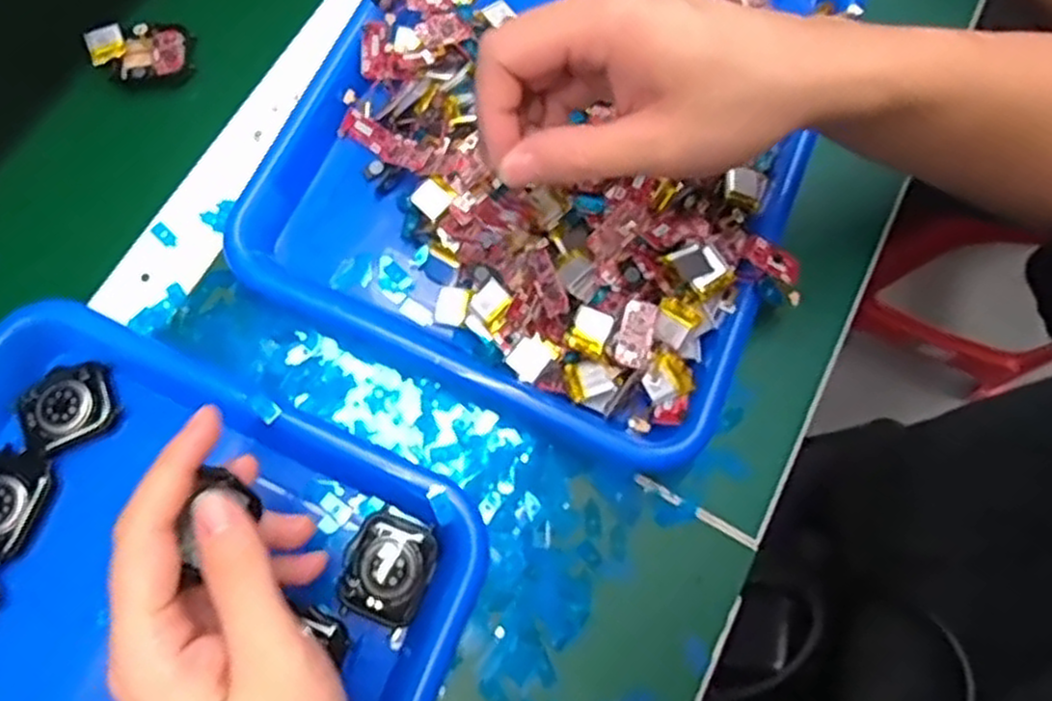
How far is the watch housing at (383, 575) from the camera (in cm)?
33.5
